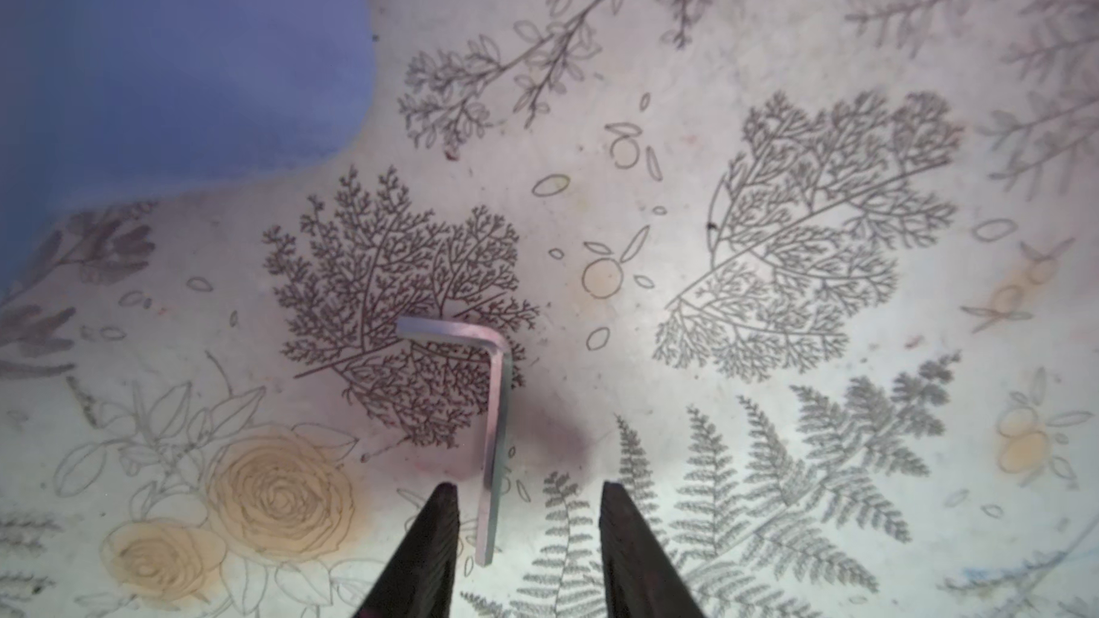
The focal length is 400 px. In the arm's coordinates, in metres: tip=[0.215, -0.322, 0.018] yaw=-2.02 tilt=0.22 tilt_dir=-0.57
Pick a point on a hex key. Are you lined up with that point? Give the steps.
Hex key: at (497, 426)
Going straight down, the gripper lands at: (525, 472)
Error right in the picture ≈ -0.007 m
Error up in the picture ≈ 0.012 m
Picture right, in the arm's axes = (cos(yaw), sin(yaw)) = (cos(-2.02), sin(-2.02)) = (-0.434, -0.901)
Picture up, in the arm's axes = (-sin(yaw), cos(yaw)) = (0.901, -0.434)
Move = error right · picture right + error up · picture up = -0.007 · (-0.434, -0.901) + 0.012 · (0.901, -0.434) = (0.014, 0.001) m
Target = tip + move = (0.215, -0.322) + (0.014, 0.001) = (0.229, -0.321) m
Distance to move = √(0.014² + 0.001²) = 0.014 m
Lined up (within 0.02 m)? 0.014 < 0.02, so yes
